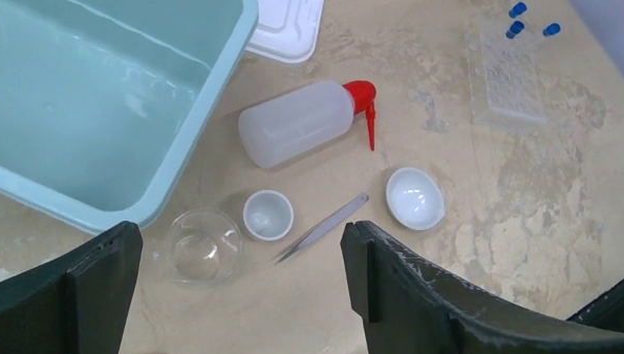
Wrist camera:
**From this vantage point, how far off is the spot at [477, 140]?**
55.0cm

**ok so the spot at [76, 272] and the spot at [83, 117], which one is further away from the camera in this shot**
the spot at [83, 117]

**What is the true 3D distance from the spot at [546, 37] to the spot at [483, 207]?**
30.8cm

